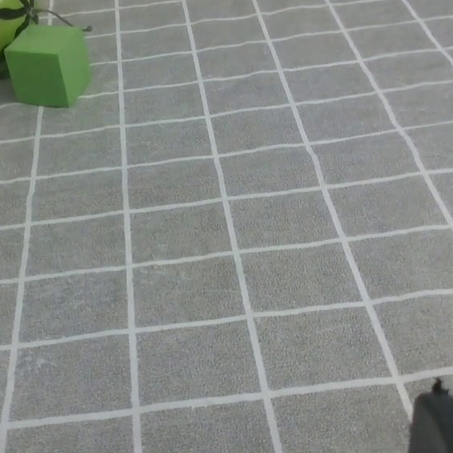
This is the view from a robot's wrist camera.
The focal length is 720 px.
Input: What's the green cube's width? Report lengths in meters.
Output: ~0.049 metres.
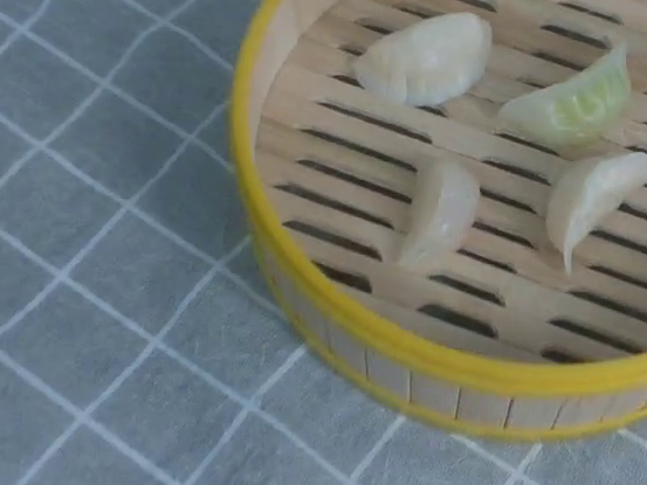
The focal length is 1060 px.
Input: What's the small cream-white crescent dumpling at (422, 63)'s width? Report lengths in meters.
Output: ~0.032 metres.
